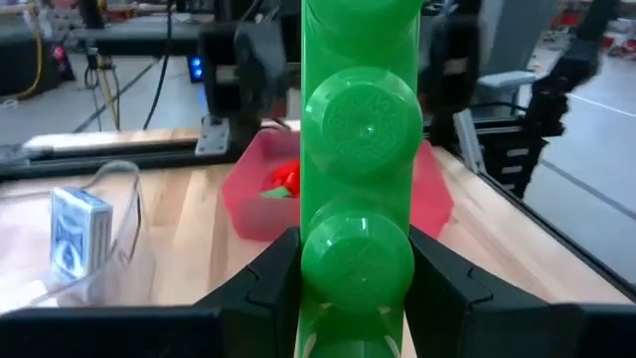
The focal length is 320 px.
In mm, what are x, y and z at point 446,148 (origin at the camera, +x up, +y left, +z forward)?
(63, -237, 605)

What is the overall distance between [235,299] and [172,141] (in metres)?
0.578

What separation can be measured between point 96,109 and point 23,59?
1.024 m

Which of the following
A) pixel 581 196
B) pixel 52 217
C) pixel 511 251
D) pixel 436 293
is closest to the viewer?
pixel 436 293

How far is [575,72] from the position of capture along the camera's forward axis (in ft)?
1.888

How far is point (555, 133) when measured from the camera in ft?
2.161

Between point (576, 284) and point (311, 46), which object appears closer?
point (311, 46)

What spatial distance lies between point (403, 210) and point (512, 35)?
2.000 meters

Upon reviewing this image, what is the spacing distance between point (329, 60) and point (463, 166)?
1.709 ft

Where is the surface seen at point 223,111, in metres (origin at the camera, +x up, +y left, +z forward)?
(0.050, 0.070, 0.230)

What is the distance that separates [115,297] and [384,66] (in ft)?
1.107

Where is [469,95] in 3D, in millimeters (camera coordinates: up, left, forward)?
(59, -102, 220)

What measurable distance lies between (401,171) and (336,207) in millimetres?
19

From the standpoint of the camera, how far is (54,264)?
0.305 metres

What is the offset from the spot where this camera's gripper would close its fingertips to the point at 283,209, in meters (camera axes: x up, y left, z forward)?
(-0.010, 0.050, 0.236)

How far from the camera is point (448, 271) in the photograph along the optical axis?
0.236 feet

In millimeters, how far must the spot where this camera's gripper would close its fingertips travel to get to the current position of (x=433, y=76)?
142

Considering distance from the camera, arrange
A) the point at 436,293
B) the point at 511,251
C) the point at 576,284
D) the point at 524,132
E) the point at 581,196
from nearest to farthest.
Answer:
the point at 436,293
the point at 576,284
the point at 511,251
the point at 524,132
the point at 581,196

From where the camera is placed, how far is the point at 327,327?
85 mm

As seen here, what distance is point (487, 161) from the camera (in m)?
0.644

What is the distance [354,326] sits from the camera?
0.084 m

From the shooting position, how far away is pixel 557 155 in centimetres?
240.2

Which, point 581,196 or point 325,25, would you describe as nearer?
point 325,25

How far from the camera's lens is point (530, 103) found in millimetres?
662

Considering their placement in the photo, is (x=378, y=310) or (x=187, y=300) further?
(x=187, y=300)

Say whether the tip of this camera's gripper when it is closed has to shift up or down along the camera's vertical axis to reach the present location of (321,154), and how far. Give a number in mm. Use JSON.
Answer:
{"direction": "up", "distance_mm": 26}

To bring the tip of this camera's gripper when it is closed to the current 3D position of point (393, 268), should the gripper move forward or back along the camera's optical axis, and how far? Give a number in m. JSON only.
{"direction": "back", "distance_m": 0.034}
